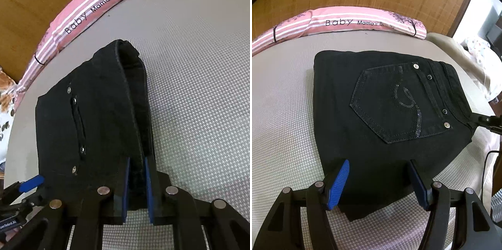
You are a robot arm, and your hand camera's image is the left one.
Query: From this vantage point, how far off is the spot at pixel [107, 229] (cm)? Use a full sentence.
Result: The estimated depth of the spot at pixel [107, 229] from the camera is 15.1 cm.
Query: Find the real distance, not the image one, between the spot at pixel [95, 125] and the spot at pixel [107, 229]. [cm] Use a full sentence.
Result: Measured in 3D, the distance from the spot at pixel [95, 125] to the spot at pixel [107, 229] is 12.1 cm.
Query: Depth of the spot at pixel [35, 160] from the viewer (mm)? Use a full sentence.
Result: In this image, the depth of the spot at pixel [35, 160] is roughly 345 mm.
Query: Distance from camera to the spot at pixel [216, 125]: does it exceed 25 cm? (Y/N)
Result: N
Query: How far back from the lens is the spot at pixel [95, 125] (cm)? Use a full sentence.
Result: From the lens, the spot at pixel [95, 125] is about 16.3 cm away.
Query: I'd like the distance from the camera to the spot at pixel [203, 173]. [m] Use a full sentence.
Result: The estimated depth of the spot at pixel [203, 173] from the camera is 0.117 m.
